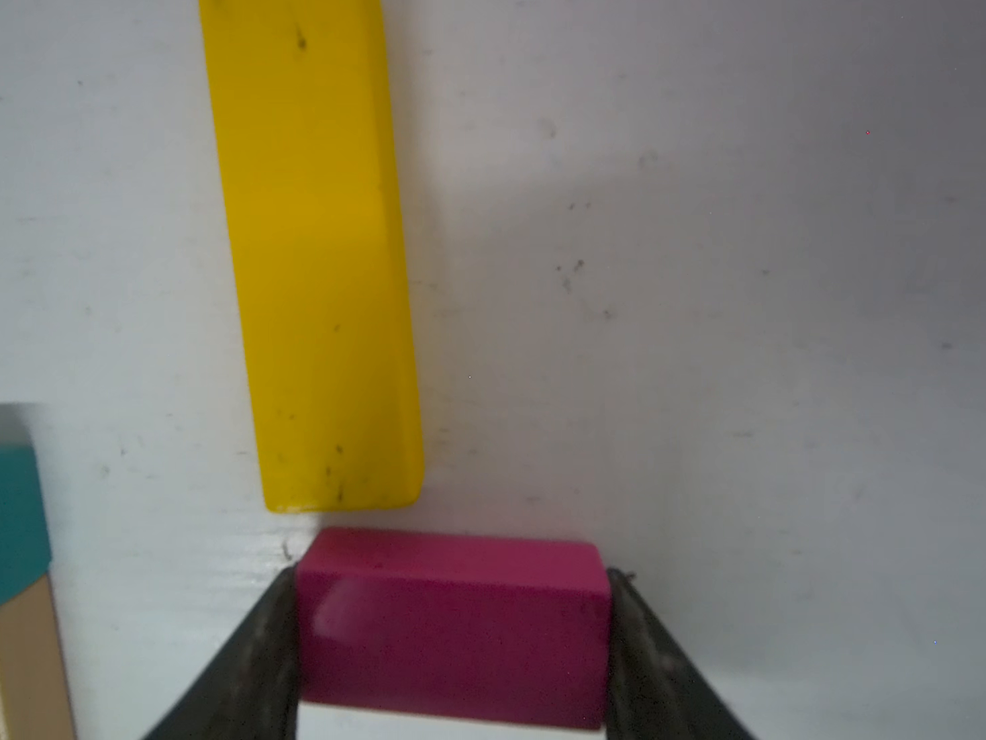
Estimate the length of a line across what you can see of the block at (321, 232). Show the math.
Real size: about 3.0 cm
Edge pixels: (231, 243), (401, 223)
Size in the image = sqrt((401 - 231)^2 + (243 - 223)^2) = 171 px
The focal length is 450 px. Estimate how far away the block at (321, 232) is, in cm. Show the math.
Depth = focal length * real size / size in the image = 450 * 3.0 / 171 = 7.9 cm
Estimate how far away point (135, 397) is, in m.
0.096
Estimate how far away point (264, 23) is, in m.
0.075
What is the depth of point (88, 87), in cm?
8.7
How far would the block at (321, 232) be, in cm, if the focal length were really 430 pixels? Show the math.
Depth = focal length * real size / size in the image = 430 * 3.0 / 171 = 7.5 cm
